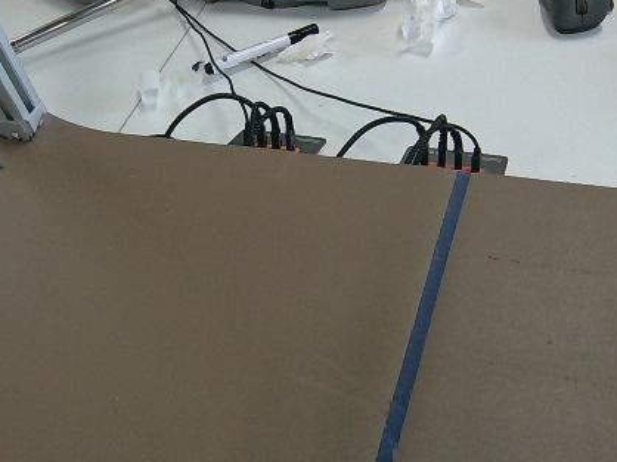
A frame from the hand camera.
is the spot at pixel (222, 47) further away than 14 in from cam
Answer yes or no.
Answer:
yes
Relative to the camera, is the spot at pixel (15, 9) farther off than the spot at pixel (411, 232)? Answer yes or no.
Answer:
yes
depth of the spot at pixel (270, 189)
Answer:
around 21 in
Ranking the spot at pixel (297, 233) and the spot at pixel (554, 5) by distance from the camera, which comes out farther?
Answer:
the spot at pixel (554, 5)
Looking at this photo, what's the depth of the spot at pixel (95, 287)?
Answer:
around 19 in
